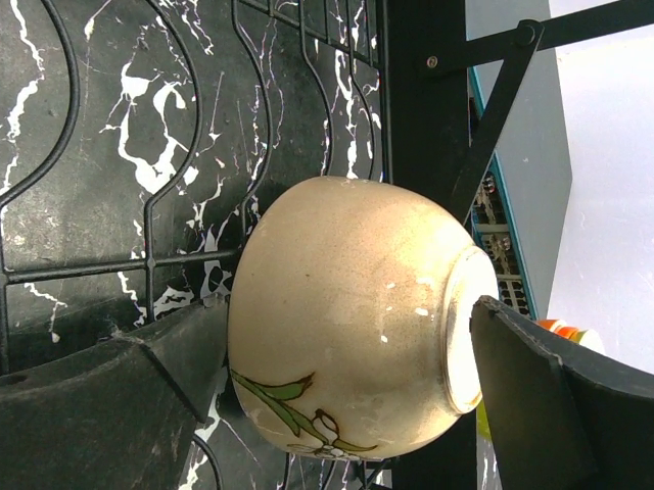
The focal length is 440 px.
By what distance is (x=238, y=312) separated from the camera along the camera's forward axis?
0.468 feet

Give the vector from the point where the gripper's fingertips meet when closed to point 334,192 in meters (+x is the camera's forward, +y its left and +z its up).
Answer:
(0.006, 0.004, 0.037)

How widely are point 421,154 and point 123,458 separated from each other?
0.615ft

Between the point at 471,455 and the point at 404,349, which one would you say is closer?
the point at 404,349

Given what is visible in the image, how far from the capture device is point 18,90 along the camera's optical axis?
12.9 centimetres

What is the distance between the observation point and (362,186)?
15.9 centimetres

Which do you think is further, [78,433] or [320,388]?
[320,388]

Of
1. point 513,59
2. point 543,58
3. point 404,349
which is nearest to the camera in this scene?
point 404,349

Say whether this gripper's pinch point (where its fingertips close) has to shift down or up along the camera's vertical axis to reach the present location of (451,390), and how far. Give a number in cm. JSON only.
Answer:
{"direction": "down", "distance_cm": 2.6}

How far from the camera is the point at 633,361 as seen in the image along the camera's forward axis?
20.89 inches

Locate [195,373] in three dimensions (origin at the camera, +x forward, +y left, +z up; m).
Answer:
(0.125, 0.036, -0.035)

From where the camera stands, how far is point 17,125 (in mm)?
129

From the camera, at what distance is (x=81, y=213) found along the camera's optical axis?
14.2 cm

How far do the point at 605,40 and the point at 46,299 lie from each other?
0.787 metres

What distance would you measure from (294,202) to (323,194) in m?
0.010

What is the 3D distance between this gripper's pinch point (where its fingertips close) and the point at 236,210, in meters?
0.068

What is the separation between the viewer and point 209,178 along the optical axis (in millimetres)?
178

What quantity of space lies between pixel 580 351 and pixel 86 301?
138mm

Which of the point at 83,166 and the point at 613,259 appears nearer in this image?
the point at 83,166

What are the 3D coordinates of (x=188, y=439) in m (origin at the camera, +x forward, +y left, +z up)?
(0.121, 0.037, -0.052)

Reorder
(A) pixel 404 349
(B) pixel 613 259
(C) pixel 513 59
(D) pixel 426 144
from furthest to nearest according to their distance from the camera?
(B) pixel 613 259, (D) pixel 426 144, (C) pixel 513 59, (A) pixel 404 349

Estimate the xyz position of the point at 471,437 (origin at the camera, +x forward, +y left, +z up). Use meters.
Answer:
(0.226, -0.077, -0.102)

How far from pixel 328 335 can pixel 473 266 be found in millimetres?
54

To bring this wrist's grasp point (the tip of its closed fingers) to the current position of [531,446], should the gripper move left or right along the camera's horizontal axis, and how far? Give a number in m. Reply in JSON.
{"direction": "right", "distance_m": 0.037}

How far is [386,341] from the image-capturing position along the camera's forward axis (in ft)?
0.422

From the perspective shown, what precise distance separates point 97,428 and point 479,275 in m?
0.117

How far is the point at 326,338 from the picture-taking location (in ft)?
0.429
